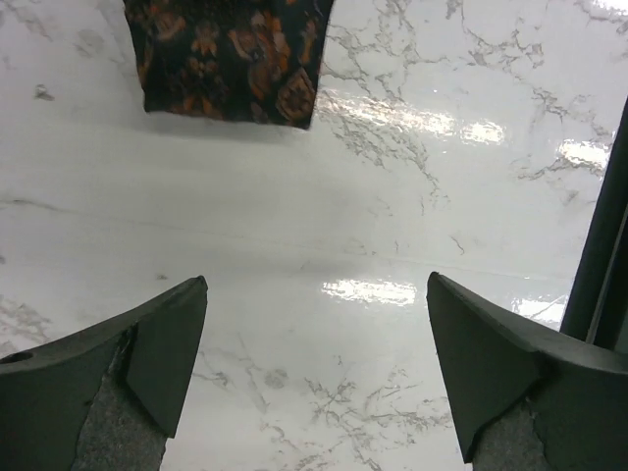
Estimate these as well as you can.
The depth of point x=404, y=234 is 21 centimetres.
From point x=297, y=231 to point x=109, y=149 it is 10 centimetres.
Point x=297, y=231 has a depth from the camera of 21 centimetres.
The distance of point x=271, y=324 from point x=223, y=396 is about 5 centimetres.
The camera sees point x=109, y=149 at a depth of 19 centimetres.
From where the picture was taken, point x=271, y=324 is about 21 centimetres away.
